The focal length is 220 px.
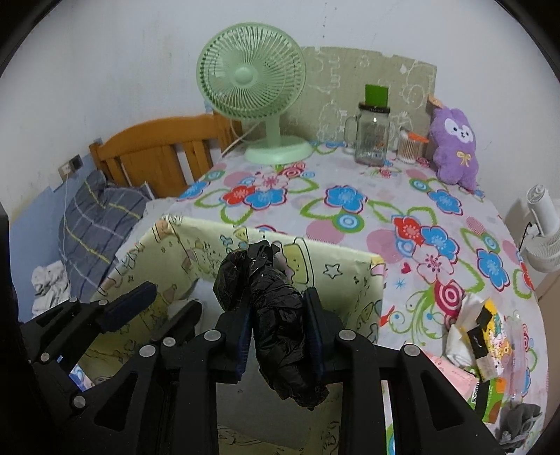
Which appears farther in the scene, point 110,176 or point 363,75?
point 110,176

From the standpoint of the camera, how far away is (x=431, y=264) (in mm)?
232

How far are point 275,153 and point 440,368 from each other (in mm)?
490

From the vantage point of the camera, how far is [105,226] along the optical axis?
0.65 meters

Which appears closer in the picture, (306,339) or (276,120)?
(306,339)

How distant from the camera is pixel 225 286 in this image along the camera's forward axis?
116mm

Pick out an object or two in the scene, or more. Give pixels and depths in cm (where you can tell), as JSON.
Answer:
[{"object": "yellow cartoon-print storage box", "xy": [336, 270], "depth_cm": 14.7}, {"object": "purple plush toy", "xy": [455, 147]}, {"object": "cotton-swab pot", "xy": [410, 147], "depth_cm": 42.3}, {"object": "crumpled black plastic bag", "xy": [277, 308], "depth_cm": 9.6}]

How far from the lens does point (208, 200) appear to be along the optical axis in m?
0.38

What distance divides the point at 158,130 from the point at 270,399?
2.806 ft

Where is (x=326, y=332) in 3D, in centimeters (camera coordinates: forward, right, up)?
(7.9, 1.9, -3.7)

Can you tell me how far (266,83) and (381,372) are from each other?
416mm

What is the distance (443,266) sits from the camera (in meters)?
0.23

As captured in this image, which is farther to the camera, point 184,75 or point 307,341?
point 184,75

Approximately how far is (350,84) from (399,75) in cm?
13.8

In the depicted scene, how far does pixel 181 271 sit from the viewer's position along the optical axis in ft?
0.69

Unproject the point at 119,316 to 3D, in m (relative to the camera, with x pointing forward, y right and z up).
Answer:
(0.103, -0.100, -0.049)

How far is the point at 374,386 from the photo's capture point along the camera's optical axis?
4.9 cm

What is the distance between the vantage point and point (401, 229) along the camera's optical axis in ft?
0.93
